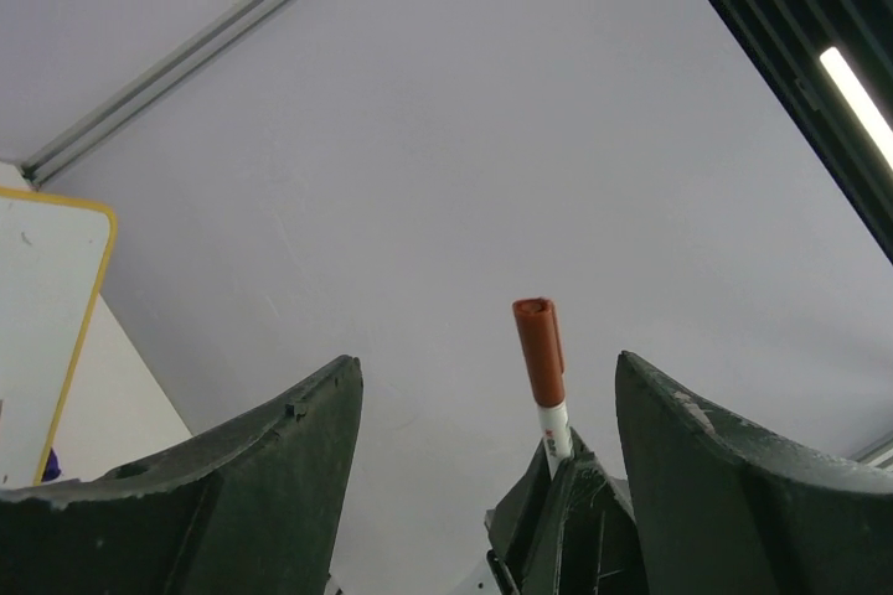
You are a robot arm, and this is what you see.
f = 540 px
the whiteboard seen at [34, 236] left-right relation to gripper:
left
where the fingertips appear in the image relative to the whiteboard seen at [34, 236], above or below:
below
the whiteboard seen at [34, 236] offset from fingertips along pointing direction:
190 millimetres
